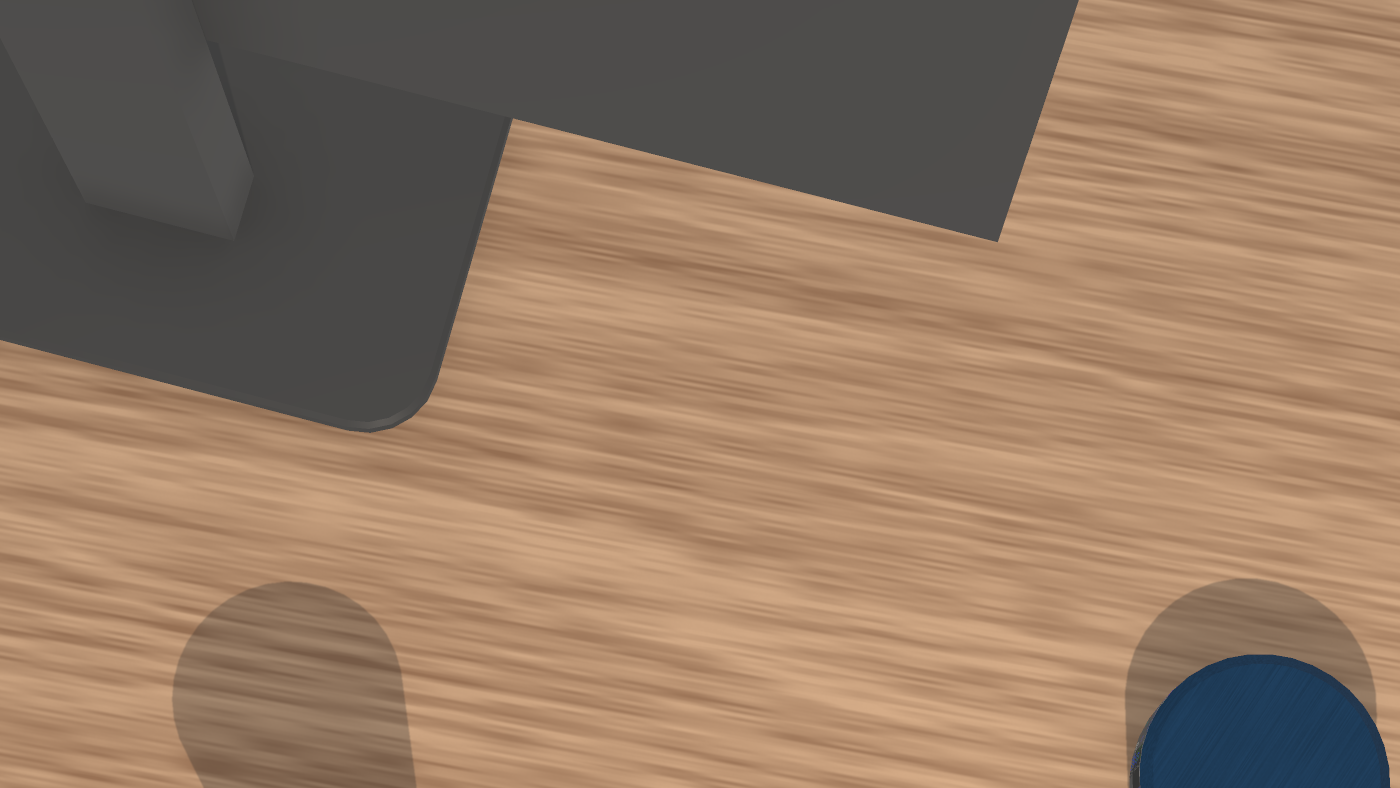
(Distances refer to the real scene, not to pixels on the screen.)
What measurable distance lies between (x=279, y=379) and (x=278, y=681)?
10.6 centimetres

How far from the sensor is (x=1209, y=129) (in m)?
1.312

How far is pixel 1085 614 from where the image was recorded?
1.269 metres

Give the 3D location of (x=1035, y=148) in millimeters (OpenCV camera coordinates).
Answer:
(121, -89, 1309)

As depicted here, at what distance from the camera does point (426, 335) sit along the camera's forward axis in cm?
127.9

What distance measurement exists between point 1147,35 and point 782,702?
11.03 inches

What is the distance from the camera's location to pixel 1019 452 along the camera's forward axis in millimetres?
1282

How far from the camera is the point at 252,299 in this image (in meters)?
1.281

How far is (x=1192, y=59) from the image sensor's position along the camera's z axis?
1.318 meters

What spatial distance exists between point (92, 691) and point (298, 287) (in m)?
0.159

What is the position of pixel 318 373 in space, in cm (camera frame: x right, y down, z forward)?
(-13.4, -0.7, 127.5)

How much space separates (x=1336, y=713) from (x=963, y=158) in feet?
0.892

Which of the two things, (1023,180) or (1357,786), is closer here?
(1357,786)

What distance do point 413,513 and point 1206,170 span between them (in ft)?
1.021

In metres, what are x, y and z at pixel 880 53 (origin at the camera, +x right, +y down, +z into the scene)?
(0.050, -0.095, 1.005)

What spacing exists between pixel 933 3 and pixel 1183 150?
1.216 feet

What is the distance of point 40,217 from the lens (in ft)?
4.224

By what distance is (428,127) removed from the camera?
1298 mm

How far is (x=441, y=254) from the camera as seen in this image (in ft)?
4.220
